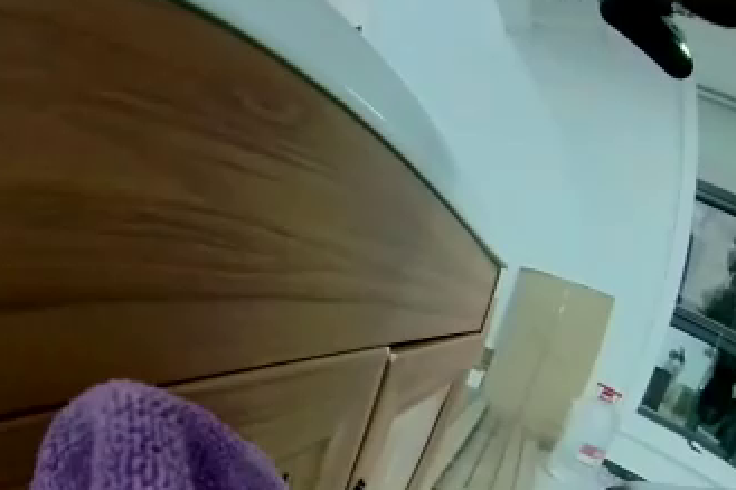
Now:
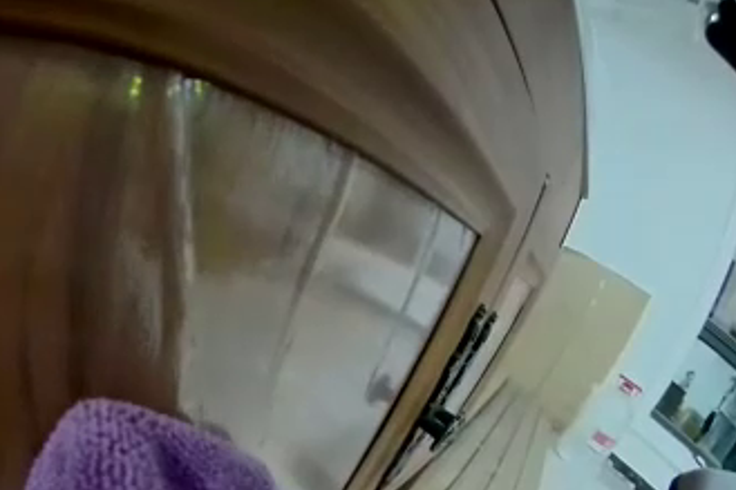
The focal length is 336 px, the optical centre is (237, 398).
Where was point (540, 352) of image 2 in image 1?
[515, 375]
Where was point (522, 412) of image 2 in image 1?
[506, 441]
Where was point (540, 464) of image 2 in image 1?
out of view
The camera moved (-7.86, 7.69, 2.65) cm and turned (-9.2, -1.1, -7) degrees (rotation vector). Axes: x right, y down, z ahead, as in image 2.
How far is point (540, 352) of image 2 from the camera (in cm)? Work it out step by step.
Match in image 1: (515, 375)
Lens distortion: too large to triangulate
Estimated depth ≈ 159.5 cm
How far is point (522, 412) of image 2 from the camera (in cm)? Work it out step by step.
Match in image 1: (506, 441)
Lens distortion: too large to triangulate
Estimated depth ≈ 136.5 cm
